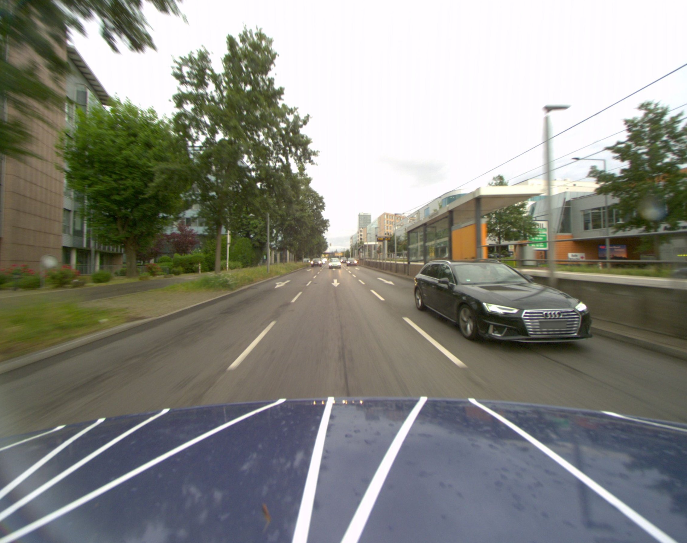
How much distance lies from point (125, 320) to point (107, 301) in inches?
141

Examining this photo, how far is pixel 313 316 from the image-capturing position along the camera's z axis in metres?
8.05

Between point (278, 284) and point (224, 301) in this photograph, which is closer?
point (224, 301)

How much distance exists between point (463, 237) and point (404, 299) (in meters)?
4.35

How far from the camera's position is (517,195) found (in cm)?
991

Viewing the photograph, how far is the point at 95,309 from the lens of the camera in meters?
8.44

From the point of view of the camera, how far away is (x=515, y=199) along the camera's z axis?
1046 centimetres

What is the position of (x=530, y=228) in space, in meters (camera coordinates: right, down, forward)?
(27.06, -6.28, 40.96)

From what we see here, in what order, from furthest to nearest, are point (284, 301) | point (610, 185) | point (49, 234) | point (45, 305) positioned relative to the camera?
point (610, 185), point (49, 234), point (284, 301), point (45, 305)

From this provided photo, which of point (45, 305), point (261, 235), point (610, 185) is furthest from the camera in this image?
point (261, 235)

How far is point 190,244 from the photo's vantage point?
138ft

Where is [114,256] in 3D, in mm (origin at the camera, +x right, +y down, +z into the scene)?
(-31415, -2106, 36147)

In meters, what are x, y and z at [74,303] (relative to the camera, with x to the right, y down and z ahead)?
(-6.26, 0.75, 6.12)

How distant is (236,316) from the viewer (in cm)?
815

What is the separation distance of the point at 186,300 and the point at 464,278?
33.2 ft

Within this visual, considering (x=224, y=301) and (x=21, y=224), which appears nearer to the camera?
(x=224, y=301)

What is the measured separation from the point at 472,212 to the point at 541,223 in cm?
4253

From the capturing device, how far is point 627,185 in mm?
23562

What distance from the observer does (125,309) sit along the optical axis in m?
8.58

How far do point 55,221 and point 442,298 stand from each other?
32.0 meters

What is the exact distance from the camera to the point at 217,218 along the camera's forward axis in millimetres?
14173

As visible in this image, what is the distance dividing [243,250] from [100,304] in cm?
2991
